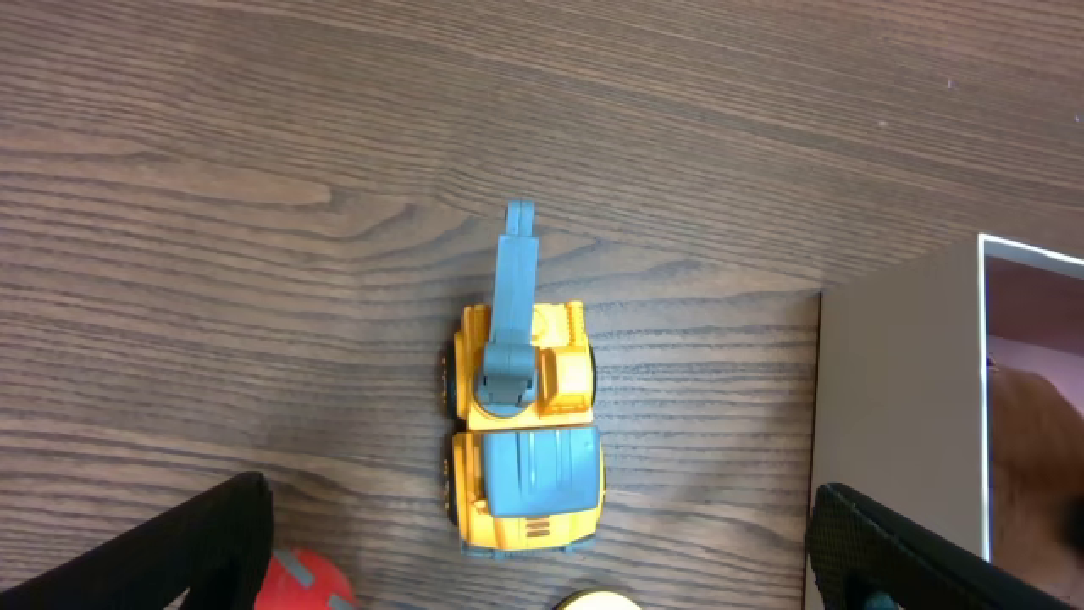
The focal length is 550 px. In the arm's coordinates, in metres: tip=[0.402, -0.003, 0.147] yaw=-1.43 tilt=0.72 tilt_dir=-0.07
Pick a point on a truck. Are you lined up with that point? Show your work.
Truck: at (515, 407)
Going straight down, the gripper lands at: (492, 475)
Offset right in the picture ≈ 0.008 m
Offset up in the picture ≈ 0.023 m
Picture right, in the arm's axes = (cos(yaw), sin(yaw)) = (cos(-1.43), sin(-1.43)) = (0.140, -0.990)
Picture up, in the arm's axes = (-sin(yaw), cos(yaw)) = (0.990, 0.140)
Move = offset right · picture right + offset up · picture up = 0.008 · (0.140, -0.990) + 0.023 · (0.990, 0.140) = (0.024, -0.005) m
New position = tip + move = (0.402, -0.003) + (0.024, -0.005) = (0.426, -0.008) m
Length of the move = √(0.024² + (-0.005)²) = 0.025 m
Lined up (within 0.02 m)? 0.025 ≥ 0.02, so no
